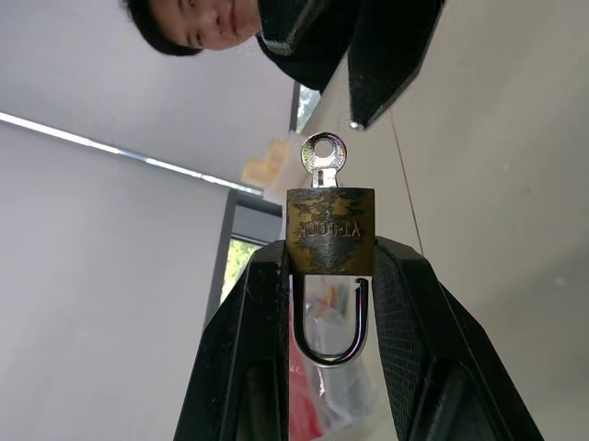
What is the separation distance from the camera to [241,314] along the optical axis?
68 mm

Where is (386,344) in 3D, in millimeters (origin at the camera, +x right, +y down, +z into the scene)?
(21, 29, 85)

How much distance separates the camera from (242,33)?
0.63 m

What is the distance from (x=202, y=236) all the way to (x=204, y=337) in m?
0.83

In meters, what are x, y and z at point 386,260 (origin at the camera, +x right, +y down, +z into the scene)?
(0.021, 0.009, 0.083)

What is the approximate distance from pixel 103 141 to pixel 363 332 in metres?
0.99

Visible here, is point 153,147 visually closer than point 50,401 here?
No

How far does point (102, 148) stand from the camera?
35.83 inches

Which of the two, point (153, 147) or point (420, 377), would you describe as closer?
point (420, 377)

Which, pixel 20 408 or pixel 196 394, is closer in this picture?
pixel 196 394

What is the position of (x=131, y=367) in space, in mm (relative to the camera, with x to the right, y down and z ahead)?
(-292, 260, 638)

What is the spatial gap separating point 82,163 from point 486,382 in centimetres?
99.0

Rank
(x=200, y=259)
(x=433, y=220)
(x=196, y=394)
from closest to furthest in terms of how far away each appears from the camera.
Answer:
(x=196, y=394)
(x=433, y=220)
(x=200, y=259)

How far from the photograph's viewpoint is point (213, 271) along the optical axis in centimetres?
81.6

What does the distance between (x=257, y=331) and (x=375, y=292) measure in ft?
0.14

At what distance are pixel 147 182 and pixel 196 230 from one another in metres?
0.18

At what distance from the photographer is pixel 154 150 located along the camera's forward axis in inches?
38.07

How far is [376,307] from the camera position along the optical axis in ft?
0.31

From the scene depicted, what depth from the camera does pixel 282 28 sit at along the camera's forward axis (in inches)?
3.74

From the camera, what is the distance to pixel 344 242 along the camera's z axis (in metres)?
0.10

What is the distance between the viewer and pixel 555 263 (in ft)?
0.64

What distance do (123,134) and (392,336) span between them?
1.03 metres

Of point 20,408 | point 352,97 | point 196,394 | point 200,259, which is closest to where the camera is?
point 196,394
